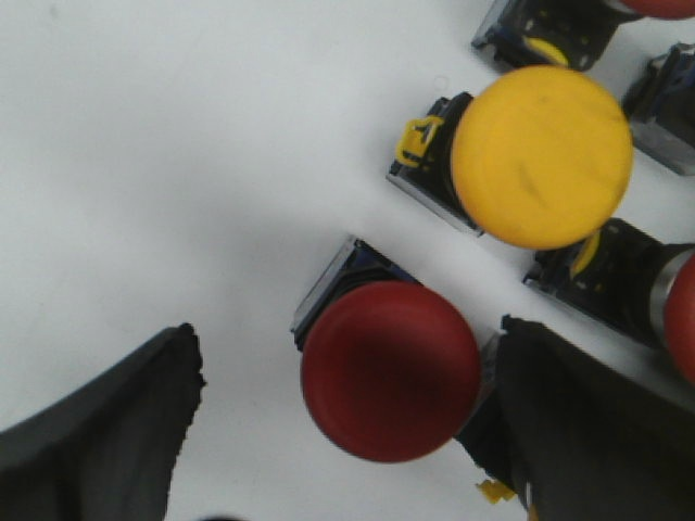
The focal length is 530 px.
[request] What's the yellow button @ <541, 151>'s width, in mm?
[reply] Looks like 37 mm.
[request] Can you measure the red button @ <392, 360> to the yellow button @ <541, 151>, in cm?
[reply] Roughly 5.3 cm.
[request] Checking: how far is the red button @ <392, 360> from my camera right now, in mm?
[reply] About 110 mm.
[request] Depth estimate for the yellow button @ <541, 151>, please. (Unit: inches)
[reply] Roughly 4.3 in.
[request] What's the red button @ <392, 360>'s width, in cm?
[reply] About 3.7 cm, judging by the image.
